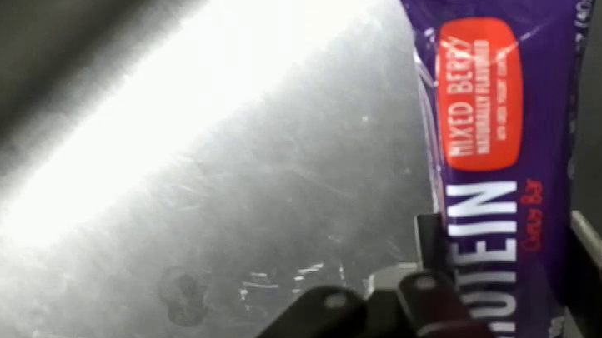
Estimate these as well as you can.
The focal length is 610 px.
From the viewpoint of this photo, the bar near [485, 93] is 129mm away.
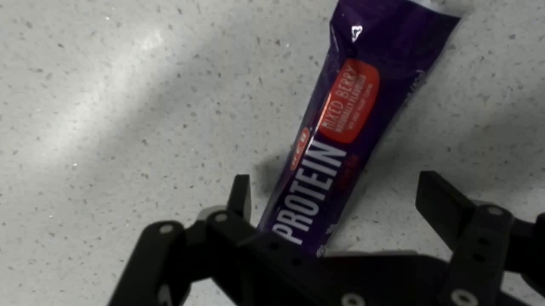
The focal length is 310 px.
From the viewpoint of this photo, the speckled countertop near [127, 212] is 186mm away.
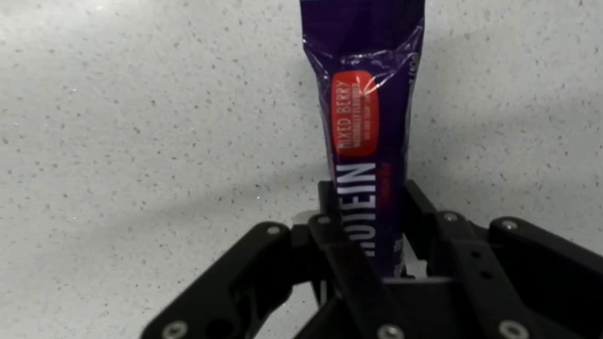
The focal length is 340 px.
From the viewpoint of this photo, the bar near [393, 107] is 132mm away.
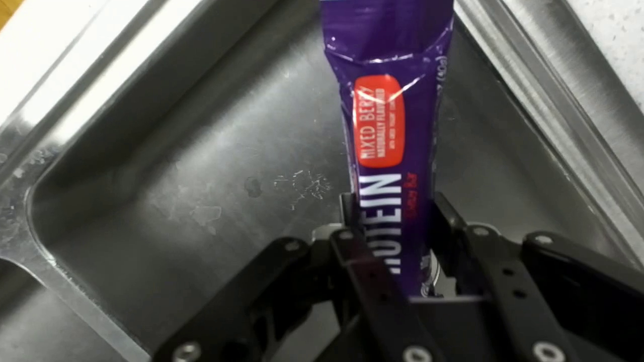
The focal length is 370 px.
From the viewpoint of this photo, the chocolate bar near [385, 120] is 133mm away.
